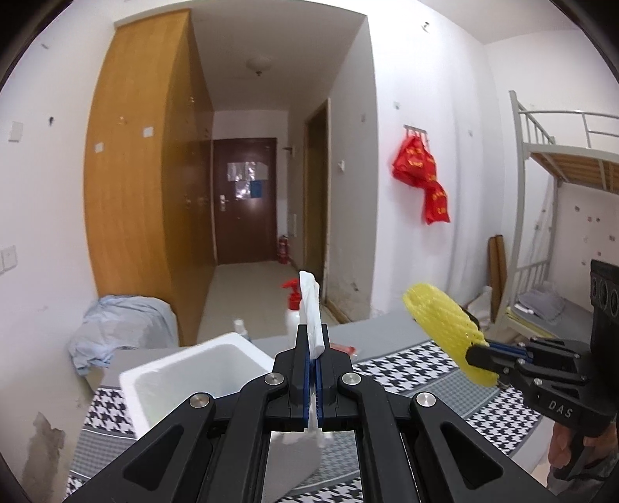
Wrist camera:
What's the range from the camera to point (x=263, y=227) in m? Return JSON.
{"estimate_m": 3.89}
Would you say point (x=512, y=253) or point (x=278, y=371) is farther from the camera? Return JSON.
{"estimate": "point (x=512, y=253)"}
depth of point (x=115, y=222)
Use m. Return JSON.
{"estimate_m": 1.08}
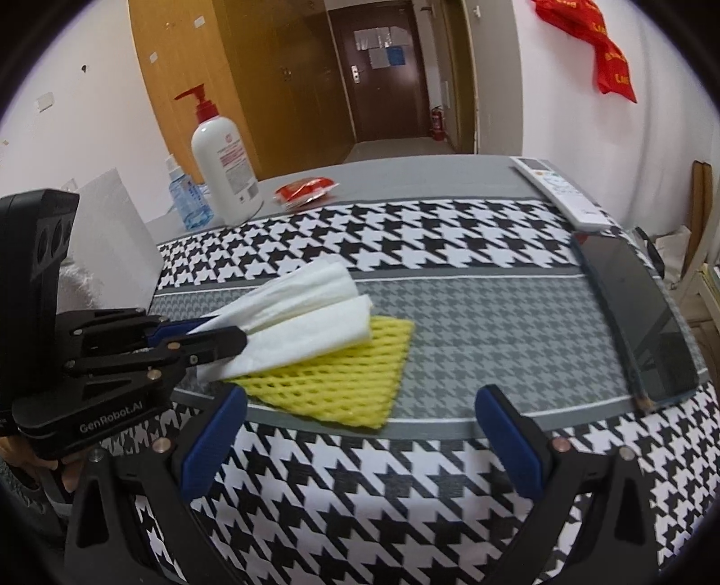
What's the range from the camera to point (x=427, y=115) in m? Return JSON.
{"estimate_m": 2.89}
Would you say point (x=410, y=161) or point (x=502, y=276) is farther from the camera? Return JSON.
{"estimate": "point (x=410, y=161)"}
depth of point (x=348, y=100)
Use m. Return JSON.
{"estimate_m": 2.86}
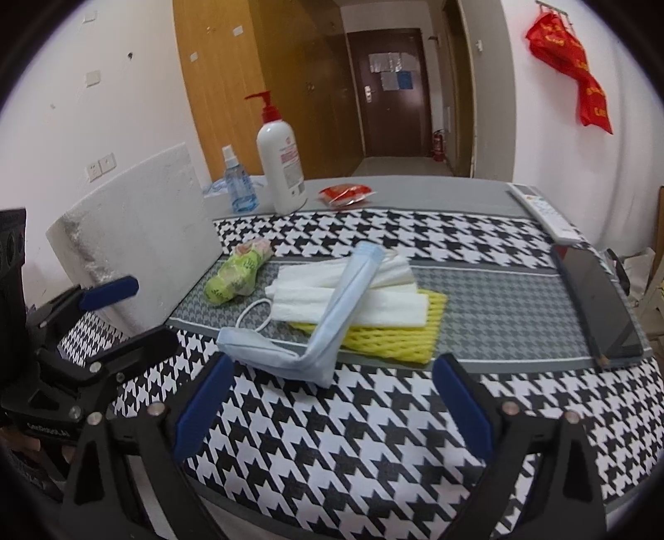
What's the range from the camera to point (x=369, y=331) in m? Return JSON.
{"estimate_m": 0.18}
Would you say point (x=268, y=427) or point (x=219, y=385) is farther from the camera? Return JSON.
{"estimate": "point (x=268, y=427)"}
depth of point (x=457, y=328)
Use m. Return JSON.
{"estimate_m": 0.18}
